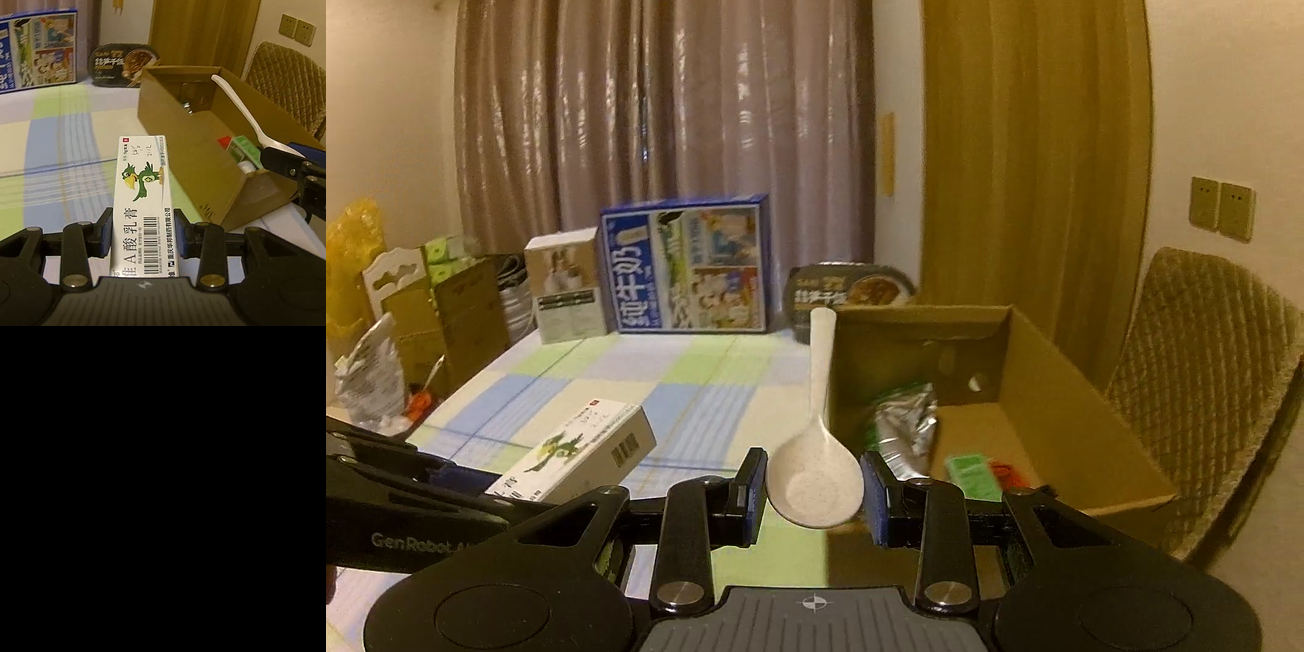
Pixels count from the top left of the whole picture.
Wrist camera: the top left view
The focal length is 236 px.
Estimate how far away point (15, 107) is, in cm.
53.3
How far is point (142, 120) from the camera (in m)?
0.518
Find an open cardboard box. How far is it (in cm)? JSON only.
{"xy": [180, 133], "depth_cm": 36.2}
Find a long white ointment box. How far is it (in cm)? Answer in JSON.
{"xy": [144, 196], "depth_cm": 15.0}
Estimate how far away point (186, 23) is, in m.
0.759
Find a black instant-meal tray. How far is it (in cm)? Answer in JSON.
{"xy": [124, 64], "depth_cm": 63.2}
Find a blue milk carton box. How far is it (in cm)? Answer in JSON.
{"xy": [28, 52], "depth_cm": 53.8}
